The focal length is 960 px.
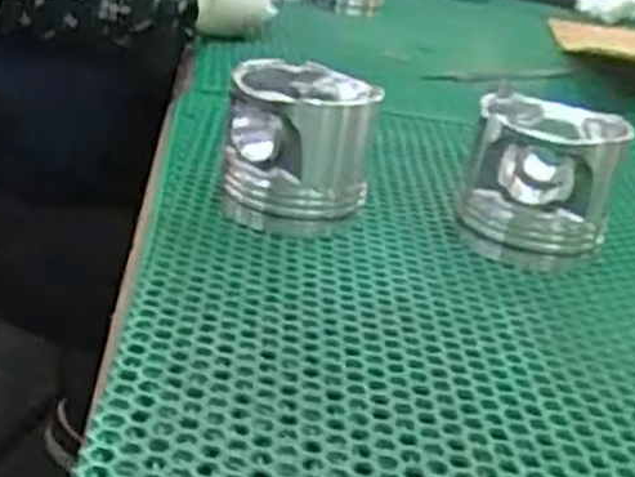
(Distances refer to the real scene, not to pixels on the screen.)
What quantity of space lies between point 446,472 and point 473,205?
252 mm

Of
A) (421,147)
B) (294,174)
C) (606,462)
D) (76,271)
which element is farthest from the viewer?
(76,271)

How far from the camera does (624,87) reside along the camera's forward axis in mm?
1052

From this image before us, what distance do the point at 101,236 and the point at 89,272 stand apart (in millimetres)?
54

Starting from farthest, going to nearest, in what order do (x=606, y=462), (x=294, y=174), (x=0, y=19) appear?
(x=0, y=19) > (x=294, y=174) > (x=606, y=462)

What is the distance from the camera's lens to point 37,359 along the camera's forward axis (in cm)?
147.2

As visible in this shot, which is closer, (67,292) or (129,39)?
(129,39)

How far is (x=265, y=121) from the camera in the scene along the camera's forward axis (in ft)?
1.887

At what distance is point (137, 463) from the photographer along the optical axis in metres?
0.374

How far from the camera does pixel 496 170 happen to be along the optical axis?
60.6cm

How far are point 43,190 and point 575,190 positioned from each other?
2.005ft

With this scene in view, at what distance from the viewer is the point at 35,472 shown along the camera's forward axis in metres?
1.415

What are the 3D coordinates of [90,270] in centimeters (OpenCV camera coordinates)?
(-24.8, 3.5, 103.6)

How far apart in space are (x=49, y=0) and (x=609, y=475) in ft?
2.245

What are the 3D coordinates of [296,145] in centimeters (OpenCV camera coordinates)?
(-1.2, -5.5, 57.2)

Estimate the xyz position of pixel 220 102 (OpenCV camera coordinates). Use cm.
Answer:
(-8.6, -12.0, 85.1)

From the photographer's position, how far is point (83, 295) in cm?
105.6

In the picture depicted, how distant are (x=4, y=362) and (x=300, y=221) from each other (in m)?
1.035

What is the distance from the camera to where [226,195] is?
614 millimetres

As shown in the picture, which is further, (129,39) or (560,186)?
(129,39)

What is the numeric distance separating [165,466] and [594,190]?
0.332 m

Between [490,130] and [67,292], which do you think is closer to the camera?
[490,130]

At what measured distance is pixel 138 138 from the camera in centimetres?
100.1
